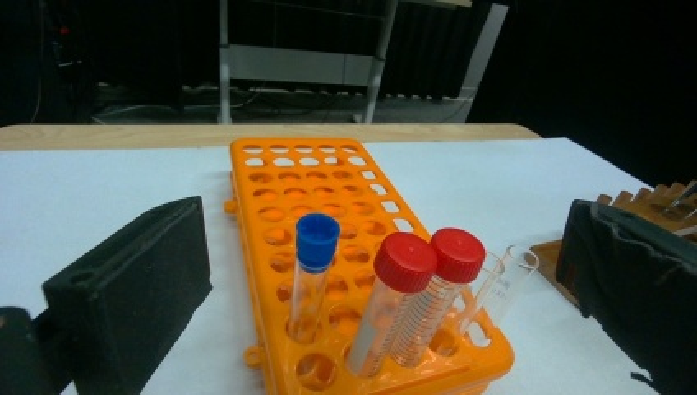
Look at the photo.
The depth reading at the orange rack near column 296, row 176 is 29.0 centimetres.
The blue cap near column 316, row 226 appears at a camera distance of 13.7 centimetres.
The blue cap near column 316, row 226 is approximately 1.4 centimetres in width.
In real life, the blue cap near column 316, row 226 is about 2.2 centimetres long.
